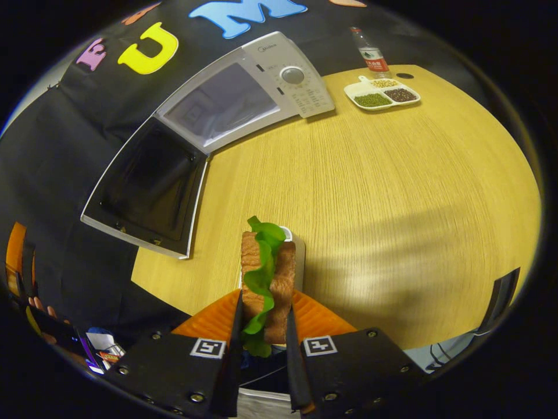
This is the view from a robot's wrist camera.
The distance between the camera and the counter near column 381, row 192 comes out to 23cm.
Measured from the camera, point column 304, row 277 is 23cm away.
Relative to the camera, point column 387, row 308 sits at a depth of 16cm.
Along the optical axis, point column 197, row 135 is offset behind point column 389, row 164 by 22cm.
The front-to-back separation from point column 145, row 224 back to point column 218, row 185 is 15cm.
